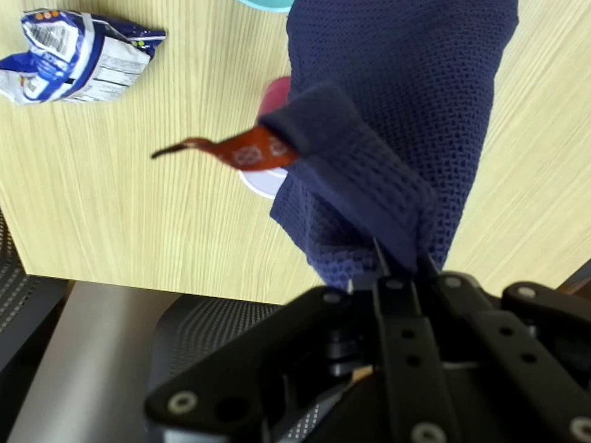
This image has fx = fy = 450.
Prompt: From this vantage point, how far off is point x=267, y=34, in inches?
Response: 18.1

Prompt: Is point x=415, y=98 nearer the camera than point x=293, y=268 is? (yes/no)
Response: yes

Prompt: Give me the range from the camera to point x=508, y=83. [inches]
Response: 19.4

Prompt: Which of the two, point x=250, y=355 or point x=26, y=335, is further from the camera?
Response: point x=26, y=335

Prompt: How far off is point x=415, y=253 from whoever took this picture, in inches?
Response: 5.6

